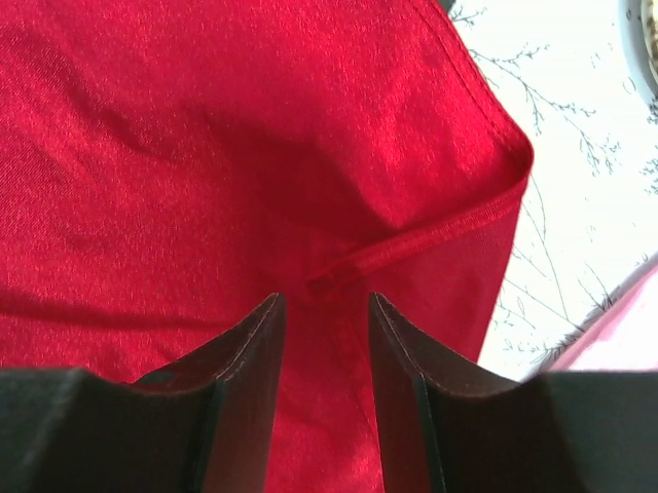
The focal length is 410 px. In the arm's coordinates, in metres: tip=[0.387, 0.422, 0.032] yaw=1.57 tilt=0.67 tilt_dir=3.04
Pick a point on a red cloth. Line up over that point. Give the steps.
Red cloth: at (209, 156)
Going straight down, the gripper lands at: (324, 294)
Error right in the picture ≈ -0.040 m
Error up in the picture ≈ 0.053 m
Picture right, in the arm's axes = (cos(yaw), sin(yaw)) = (cos(1.57), sin(1.57)) = (0.001, 1.000)
Picture up, in the arm's axes = (-sin(yaw), cos(yaw)) = (-1.000, 0.001)
Move = error right × picture right + error up × picture up = -0.040 × (0.001, 1.000) + 0.053 × (-1.000, 0.001) = (-0.053, -0.040) m
New position = tip + move = (0.387, 0.422) + (-0.053, -0.040) = (0.334, 0.382) m
Length of the move = √((-0.053)² + (-0.040)²) = 0.066 m
Lined up before the move (within 0.02 m)? 0.066 ≥ 0.02, so no
